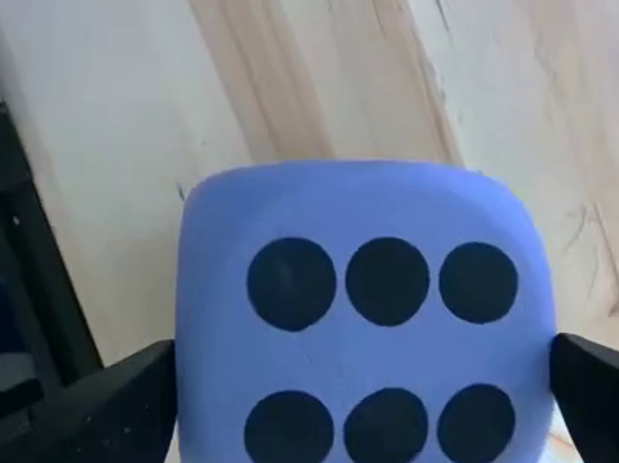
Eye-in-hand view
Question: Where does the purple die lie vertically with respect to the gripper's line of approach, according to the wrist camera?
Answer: up 9 mm

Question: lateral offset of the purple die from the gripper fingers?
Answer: left 4 mm

